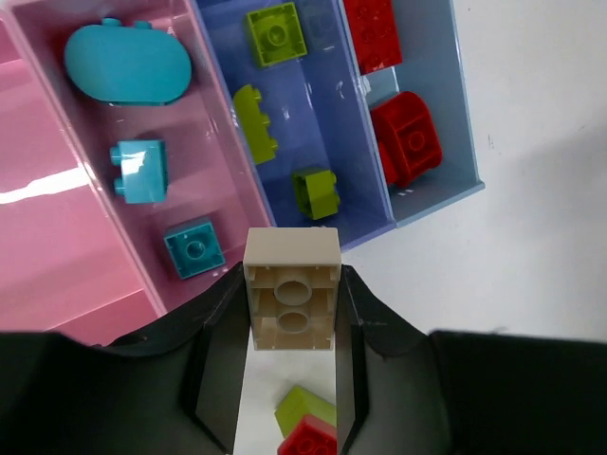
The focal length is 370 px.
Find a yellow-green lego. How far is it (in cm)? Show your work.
Position in the image: (248, 99)
Edges: (242, 87), (268, 160)
Size in the image = √((268 − 242)² + (160 − 87)²) = 77 px
True size ≈ 4.7 cm
Depth = focal length × true size ÷ size in the image = 370 × 4.7 ÷ 77 = 22.6 cm
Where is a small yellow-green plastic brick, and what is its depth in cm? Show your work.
Position in the image: (275, 35)
Edges: (249, 41), (300, 27)
Size in the image = √((300 − 249)² + (41 − 27)²) = 53 px
True size ≈ 3.4 cm
Depth = focal length × true size ÷ size in the image = 370 × 3.4 ÷ 53 = 23.7 cm
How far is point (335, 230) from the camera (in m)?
0.135
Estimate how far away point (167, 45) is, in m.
0.205
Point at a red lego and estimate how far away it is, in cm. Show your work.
Position in the image: (405, 133)
Edges: (396, 96), (417, 177)
Size in the image = √((417 − 396)² + (177 − 96)²) = 84 px
True size ≈ 6.2 cm
Depth = focal length × true size ÷ size in the image = 370 × 6.2 ÷ 84 = 27.3 cm
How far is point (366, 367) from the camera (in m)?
0.067
